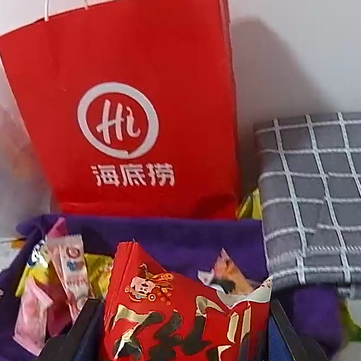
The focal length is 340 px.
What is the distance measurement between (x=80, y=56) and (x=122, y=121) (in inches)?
2.97

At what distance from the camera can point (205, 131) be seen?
315 millimetres

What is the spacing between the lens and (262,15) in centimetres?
36.2

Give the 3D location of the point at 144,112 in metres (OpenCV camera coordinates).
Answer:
(-0.033, -0.064, 0.310)

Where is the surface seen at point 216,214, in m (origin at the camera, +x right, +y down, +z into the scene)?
(0.039, 0.038, 0.371)

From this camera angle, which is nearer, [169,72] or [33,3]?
[169,72]

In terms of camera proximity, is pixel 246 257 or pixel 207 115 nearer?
pixel 207 115

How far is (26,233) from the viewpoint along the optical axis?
39.3cm

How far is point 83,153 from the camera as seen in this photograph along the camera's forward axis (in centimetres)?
35.1

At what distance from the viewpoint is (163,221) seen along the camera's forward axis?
0.37 meters

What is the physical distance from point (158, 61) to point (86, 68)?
0.07m

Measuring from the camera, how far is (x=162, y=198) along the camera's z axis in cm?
36.7

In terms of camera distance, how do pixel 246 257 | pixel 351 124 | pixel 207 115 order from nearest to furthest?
pixel 207 115, pixel 246 257, pixel 351 124

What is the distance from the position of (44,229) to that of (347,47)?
439mm

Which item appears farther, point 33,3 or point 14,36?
point 33,3

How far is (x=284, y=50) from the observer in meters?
0.38

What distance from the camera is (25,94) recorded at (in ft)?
1.04

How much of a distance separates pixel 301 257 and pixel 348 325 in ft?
0.27

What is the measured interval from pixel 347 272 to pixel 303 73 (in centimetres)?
25.3

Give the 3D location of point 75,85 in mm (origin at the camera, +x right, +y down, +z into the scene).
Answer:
(-100, -93, 304)

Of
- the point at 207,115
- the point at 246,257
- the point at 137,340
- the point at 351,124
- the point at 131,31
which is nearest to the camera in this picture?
the point at 137,340

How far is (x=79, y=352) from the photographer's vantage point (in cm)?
7.9

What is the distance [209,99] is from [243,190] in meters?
0.14
